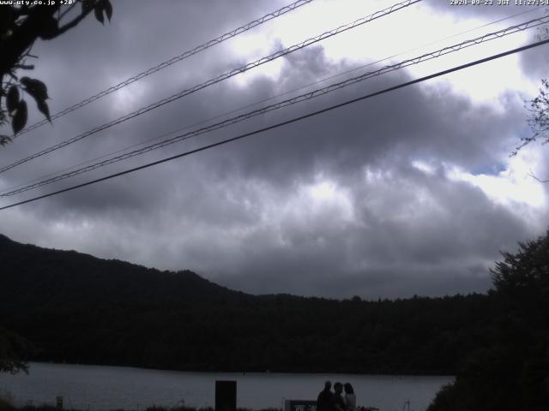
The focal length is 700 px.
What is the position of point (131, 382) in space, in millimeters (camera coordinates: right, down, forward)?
(-13186, 16354, 64562)

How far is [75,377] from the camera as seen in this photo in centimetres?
6675

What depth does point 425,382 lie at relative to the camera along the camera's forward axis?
6775 cm

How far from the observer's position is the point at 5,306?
50.9 meters

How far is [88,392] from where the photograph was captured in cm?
5191

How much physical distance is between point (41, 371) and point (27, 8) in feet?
260

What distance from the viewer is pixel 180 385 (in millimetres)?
62406

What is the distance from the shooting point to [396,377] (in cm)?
7238

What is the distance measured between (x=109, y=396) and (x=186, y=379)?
23.4 m

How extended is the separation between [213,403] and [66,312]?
16.0 metres

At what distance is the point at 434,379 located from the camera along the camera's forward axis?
2680 inches

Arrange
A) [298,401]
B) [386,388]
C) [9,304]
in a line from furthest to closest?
[386,388] > [9,304] > [298,401]

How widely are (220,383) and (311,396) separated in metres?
43.1

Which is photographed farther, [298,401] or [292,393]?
[292,393]

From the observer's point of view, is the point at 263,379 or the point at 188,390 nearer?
the point at 188,390

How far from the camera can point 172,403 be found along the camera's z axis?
1640 inches

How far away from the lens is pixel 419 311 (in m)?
74.3

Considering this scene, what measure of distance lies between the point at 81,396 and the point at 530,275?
121 feet

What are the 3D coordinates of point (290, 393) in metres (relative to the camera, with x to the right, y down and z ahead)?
(1.29, 15.25, 56.66)

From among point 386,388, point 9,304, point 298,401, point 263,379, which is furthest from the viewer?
point 263,379

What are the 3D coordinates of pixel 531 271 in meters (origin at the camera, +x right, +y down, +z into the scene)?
(6.91, 1.76, 18.80)

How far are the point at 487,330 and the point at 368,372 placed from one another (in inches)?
2020

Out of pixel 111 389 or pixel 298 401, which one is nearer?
pixel 298 401
